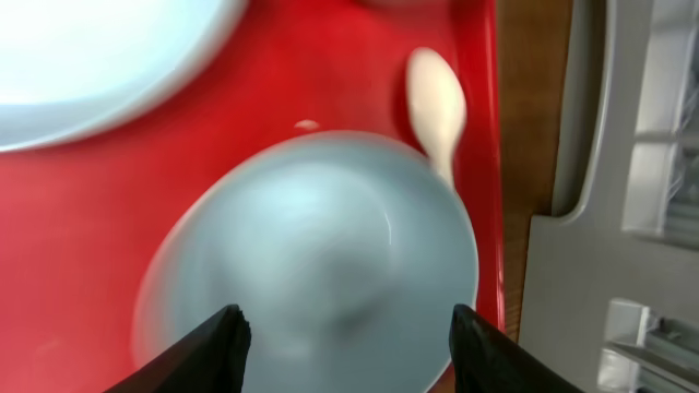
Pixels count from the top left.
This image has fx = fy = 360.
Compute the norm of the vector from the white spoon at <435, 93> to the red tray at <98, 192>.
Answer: Approx. 15.5 centimeters.
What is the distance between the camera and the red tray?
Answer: Approx. 13.5 centimeters.
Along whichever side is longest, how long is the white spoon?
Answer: Approx. 6.7 centimeters.
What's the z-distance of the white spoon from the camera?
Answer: Approx. 18.0 centimeters.
